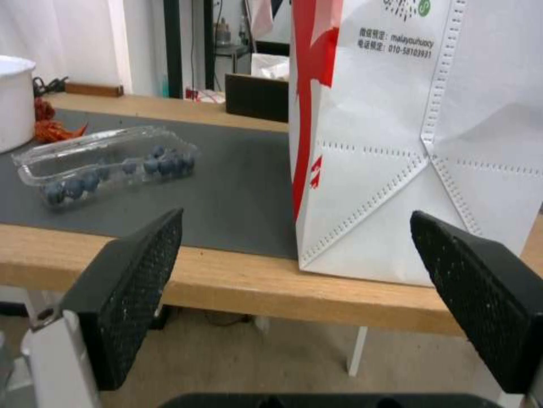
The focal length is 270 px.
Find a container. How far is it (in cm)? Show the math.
Position in the image: (17, 105)
Edges: (17, 58), (17, 145)
Span in the image = 145 - 58 = 87 px
Real span ≈ 14.7 cm
Distance from the camera = focal length × real span / span in the image = 270 × 14.7 / 87 = 45.6 cm
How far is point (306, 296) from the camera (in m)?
0.233
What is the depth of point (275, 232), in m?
0.313
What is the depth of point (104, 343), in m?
0.068
